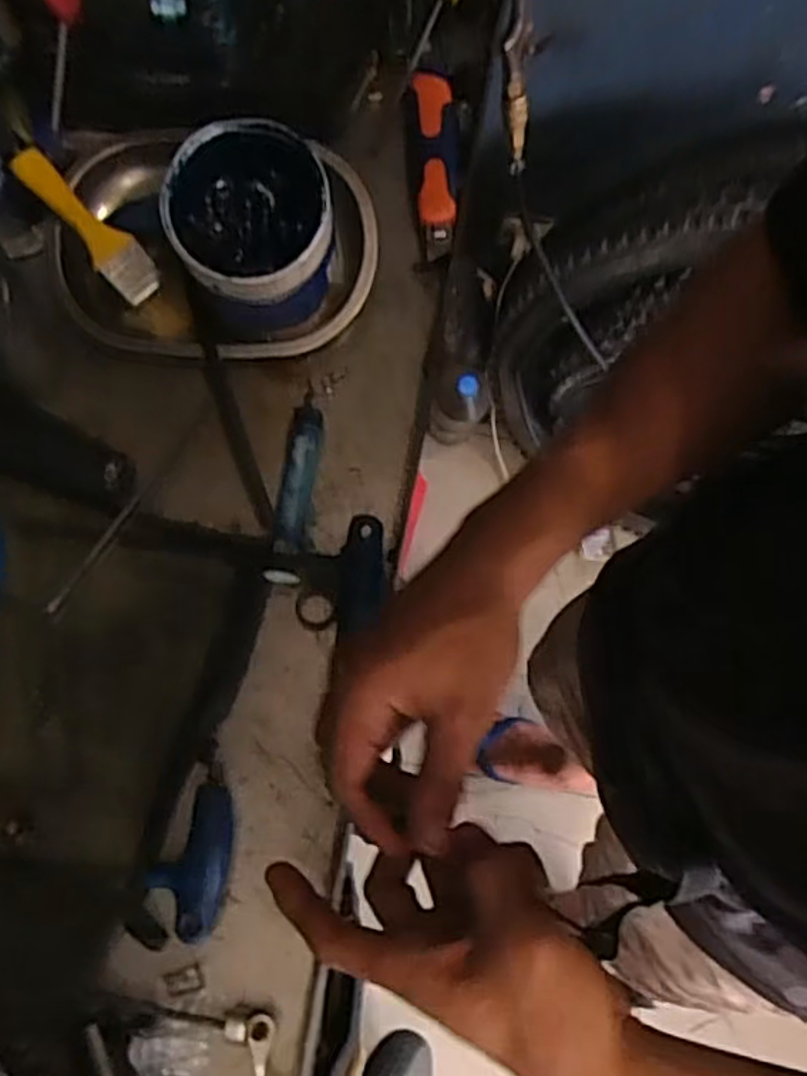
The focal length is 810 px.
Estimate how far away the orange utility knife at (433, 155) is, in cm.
58.5
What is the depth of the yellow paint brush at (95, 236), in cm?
54.8
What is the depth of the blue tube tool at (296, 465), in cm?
53.8
